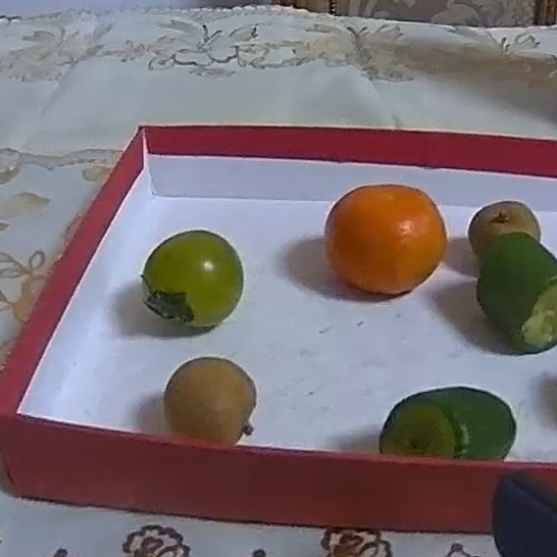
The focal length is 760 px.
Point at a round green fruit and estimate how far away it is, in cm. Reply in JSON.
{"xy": [194, 276], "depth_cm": 25.3}
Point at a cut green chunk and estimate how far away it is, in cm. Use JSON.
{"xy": [528, 296], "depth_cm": 24.2}
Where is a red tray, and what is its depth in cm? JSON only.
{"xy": [470, 493], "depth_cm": 18.1}
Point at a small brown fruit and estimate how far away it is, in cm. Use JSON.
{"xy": [503, 228], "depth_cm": 28.0}
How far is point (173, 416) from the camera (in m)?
0.212
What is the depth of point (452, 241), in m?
0.313
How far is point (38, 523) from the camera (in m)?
0.201
